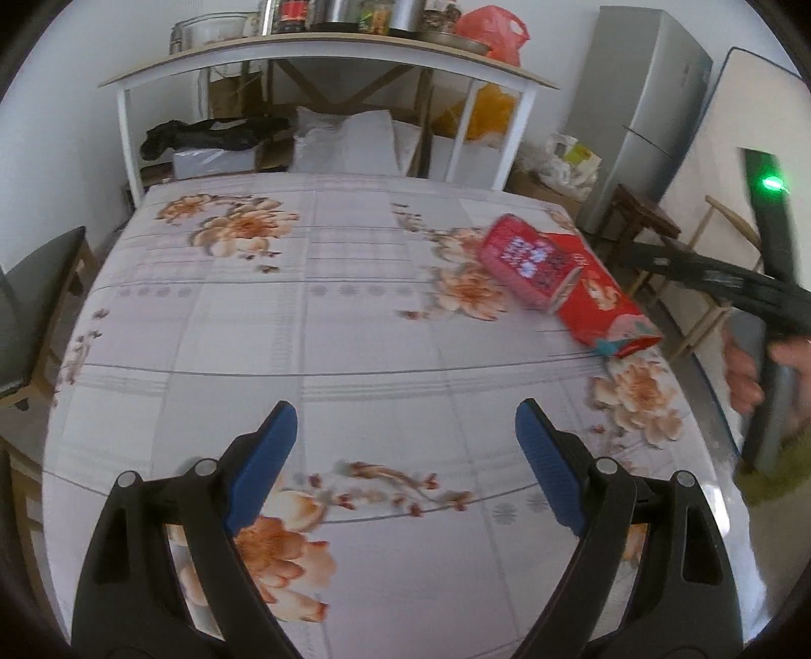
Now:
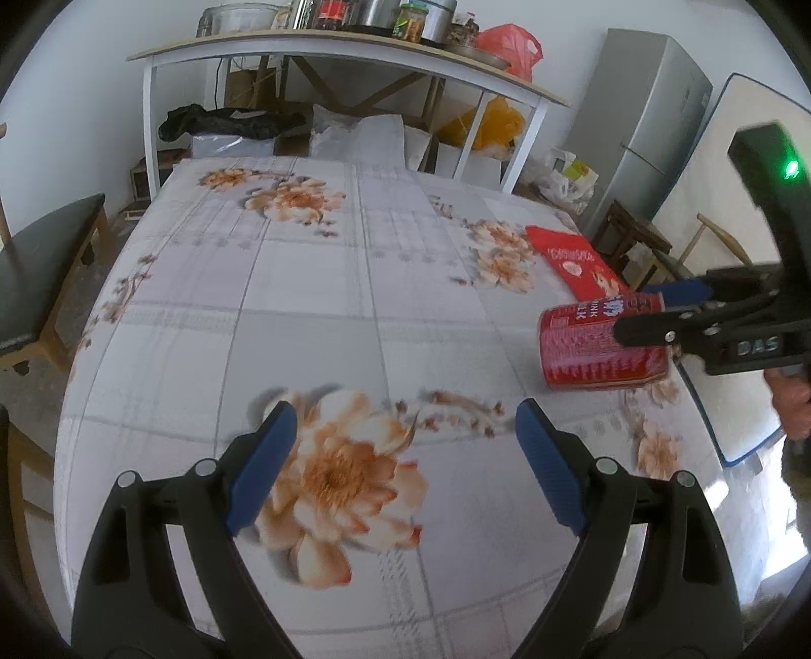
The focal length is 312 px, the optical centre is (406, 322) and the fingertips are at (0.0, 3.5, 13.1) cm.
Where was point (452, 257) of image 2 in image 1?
[406, 283]
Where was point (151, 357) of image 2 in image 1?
[99, 421]
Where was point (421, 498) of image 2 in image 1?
[329, 578]
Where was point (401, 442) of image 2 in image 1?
[311, 520]
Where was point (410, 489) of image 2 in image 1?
[318, 568]
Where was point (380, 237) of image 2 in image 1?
[327, 266]
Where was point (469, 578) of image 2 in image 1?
[376, 656]
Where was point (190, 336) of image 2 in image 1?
[128, 400]
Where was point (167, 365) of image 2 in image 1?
[110, 430]
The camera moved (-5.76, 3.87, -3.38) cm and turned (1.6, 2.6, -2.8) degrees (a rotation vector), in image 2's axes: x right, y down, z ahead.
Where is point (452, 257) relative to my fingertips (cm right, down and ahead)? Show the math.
In image 1: (406, 283)
Lens distortion: small
Corrected for the turn = (406, 283) rotated by (-1.6, -2.6, 2.8) degrees = (394, 291)
Disparity in x = 394 − 452 = -58 px
Pixels from centre = 394 − 406 = -12 px
Depth = (focal length × move right − pixels from centre × move ahead) / disparity = (312 × (-5.76) − (-12) × (-3.38)) / (-58) = (-1797.12 − 40.56) / (-58) = -1837.68 / (-58) = 31.7 cm
Right of the camera = (x − centre x) × depth / focal length = (452 − 406) × 31.7 / 312 = 4.7 cm
Down from the camera = (y − centre y) × depth / focal length = (257 − 322) × 31.7 / 312 = -6.6 cm
Offset = (right, down, depth) − fingertips = (4.7, -6.6, 31.7) − (0.0, 3.5, 13.1) = (4.7, -10.1, 18.6) cm
Between the fingers? no
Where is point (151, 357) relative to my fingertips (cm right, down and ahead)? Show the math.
In image 1: (99, 421)
Lens distortion: too large to triangulate
Estimated depth ≈ 14.7 cm
Right of the camera ≈ -16.1 cm
Down from the camera ≈ 2.3 cm
Offset = (right, down, depth) − fingertips = (-16.1, 2.3, 14.7) − (0.0, 3.5, 13.1) = (-16.1, -1.2, 1.6) cm
Between the fingers? no
